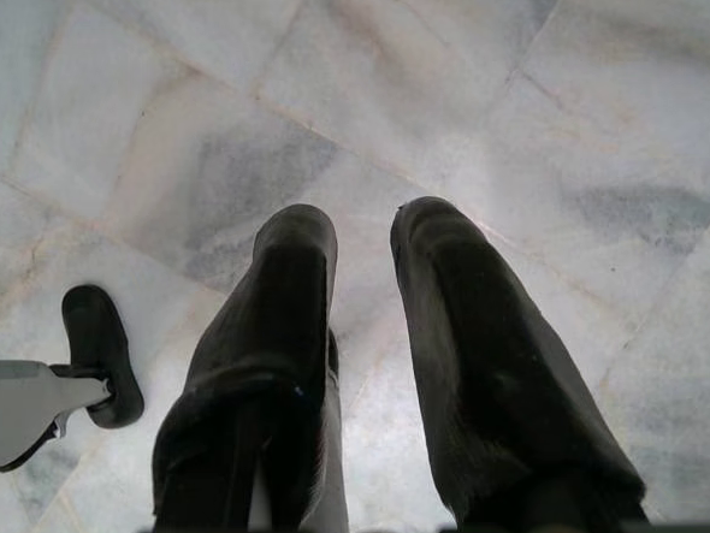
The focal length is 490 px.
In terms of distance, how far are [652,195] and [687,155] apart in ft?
0.222

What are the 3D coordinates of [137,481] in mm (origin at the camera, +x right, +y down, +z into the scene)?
(-300, 297, 670)

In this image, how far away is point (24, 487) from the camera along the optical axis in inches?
26.68

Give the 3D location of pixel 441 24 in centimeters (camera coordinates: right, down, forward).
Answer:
(11.0, -31.3, 64.0)

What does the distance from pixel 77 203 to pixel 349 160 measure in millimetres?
367

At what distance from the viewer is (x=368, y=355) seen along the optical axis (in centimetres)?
65.8

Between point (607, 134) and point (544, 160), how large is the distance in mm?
90

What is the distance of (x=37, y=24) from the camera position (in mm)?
642

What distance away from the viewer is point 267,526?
0.284 feet

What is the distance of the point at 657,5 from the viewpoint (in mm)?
642

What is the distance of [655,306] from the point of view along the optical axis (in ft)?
2.186

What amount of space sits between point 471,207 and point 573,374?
57.4 cm

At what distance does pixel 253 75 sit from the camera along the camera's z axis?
0.640 m

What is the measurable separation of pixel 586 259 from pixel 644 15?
1.056ft

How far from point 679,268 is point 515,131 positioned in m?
0.288

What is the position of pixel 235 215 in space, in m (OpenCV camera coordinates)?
(-0.160, -0.066, 0.649)

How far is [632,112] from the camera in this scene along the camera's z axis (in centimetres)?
65.1

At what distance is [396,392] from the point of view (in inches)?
25.99
